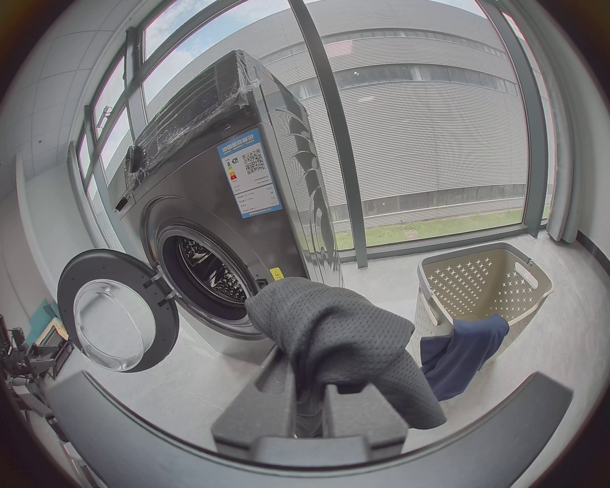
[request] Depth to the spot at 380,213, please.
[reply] Approx. 96.2 cm.
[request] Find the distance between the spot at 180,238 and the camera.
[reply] Approx. 40.6 cm.
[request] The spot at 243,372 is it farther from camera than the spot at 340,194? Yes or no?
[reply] No.
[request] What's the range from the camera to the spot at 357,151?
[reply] Approx. 80.9 cm.
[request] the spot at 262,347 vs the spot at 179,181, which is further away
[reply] The spot at 262,347.
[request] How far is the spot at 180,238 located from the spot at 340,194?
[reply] Approx. 81.2 cm.
